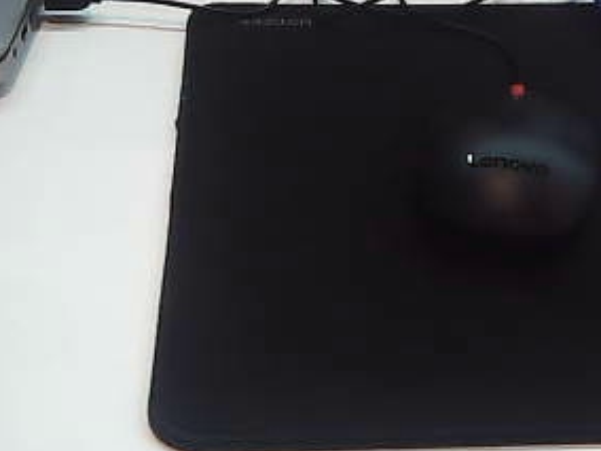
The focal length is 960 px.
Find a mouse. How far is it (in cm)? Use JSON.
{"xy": [506, 172], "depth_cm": 32.1}
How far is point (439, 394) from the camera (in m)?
0.276
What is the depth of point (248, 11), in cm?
47.8
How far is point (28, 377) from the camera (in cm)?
28.1
